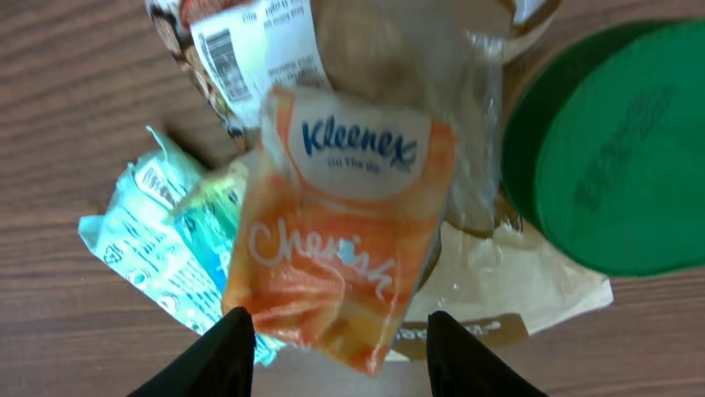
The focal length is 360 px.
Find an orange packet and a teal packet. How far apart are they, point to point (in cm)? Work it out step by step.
Orange packet: pixel (350, 176), depth: about 8.9 cm
Teal packet: pixel (130, 236), depth: about 17.3 cm
Gap in the image plane: about 11.0 cm
Depth gap = 17.3 - 8.9 = 8.4 cm
Straight-line distance = sqrt(gap in the image plane^2 + depth gap^2) = sqrt(11.0^2 + 8.4^2) = 13.8 cm
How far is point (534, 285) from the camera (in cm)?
12.9
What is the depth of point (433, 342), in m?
0.083
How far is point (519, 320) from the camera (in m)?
0.147
